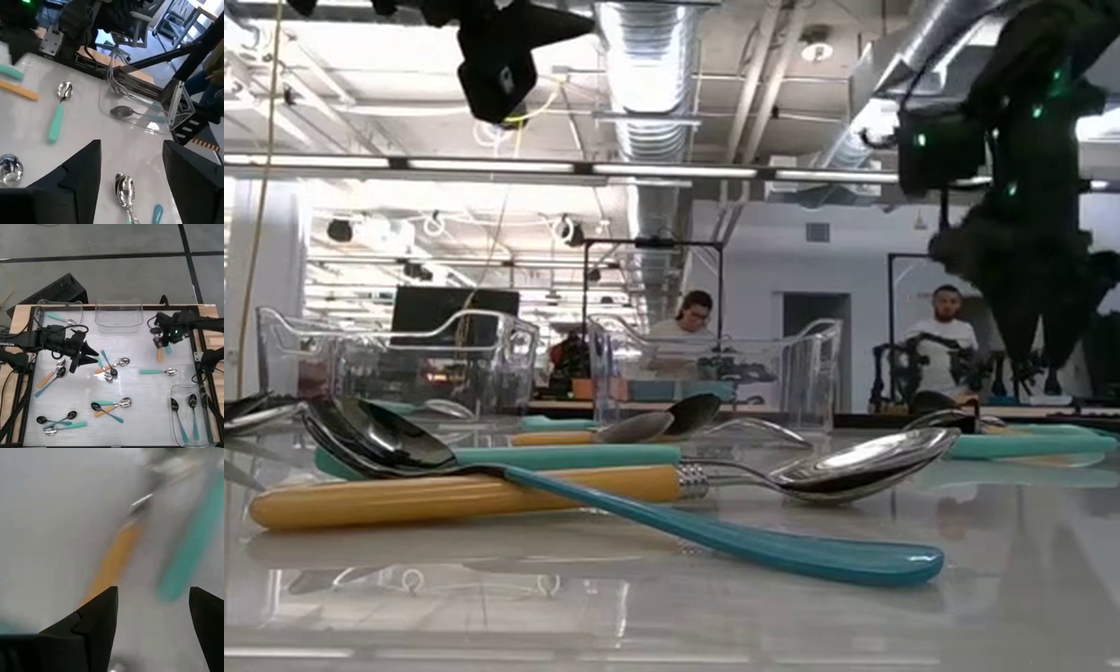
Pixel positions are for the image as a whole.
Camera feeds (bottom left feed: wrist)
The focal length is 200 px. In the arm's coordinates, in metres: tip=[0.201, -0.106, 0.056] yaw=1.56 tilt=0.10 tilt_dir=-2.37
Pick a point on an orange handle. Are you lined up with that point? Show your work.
Orange handle: at (113, 560)
Where the gripper would land: (153, 563)
Error right in the image: about -0.033 m
Error up in the image: about 0.003 m
Image right, in the arm's axes = (cos(yaw), sin(yaw)) = (cos(1.56), sin(1.56)) = (0.011, 1.000)
Image up, in the arm's axes = (-sin(yaw), cos(yaw)) = (-1.000, 0.011)
Move = error right * image right + error up * image up = -0.033 * (0.011, 1.000) + 0.003 * (-1.000, 0.011) = (-0.003, -0.033) m
New position = tip + move = (0.201, -0.106) + (-0.003, -0.033) = (0.198, -0.139) m
Length of the move = sqrt((-0.003)^2 + (-0.033)^2) = 0.033 m
Lined up (within 0.02 m)? 0.033 >= 0.02, so no
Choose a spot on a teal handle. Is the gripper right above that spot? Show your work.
Teal handle: at (198, 529)
Where the gripper would land: (153, 563)
Error right in the image: about 0.034 m
Error up in the image: about 0.028 m
Image right, in the arm's axes = (cos(yaw), sin(yaw)) = (cos(1.56), sin(1.56)) = (0.011, 1.000)
Image up, in the arm's axes = (-sin(yaw), cos(yaw)) = (-1.000, 0.011)
Move = error right * image right + error up * image up = 0.034 * (0.011, 1.000) + 0.028 * (-1.000, 0.011) = (-0.028, 0.034) m
New position = tip + move = (0.201, -0.106) + (-0.028, 0.034) = (0.173, -0.072) m
Length of the move = sqrt((-0.028)^2 + 0.034^2) = 0.044 m
Lined up (within 0.02 m)? 0.044 >= 0.02, so no
